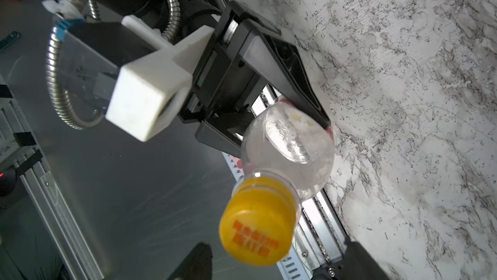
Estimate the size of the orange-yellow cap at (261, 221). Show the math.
Actual size: about 2.9 cm
Endpoints: (227, 205), (292, 236)
Size in the image = sqrt((292 - 227)^2 + (236 - 205)^2) = 72 px
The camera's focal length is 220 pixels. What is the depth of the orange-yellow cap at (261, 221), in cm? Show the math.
Distance from the camera = focal length * actual size / size in the image = 220 * 2.9 / 72 = 8.9 cm
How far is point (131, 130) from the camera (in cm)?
10.2
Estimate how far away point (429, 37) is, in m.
0.319
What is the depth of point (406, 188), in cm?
34.2
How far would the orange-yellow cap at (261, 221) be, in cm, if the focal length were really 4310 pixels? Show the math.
Distance from the camera = focal length * actual size / size in the image = 4310 * 2.9 / 72 = 173.6 cm
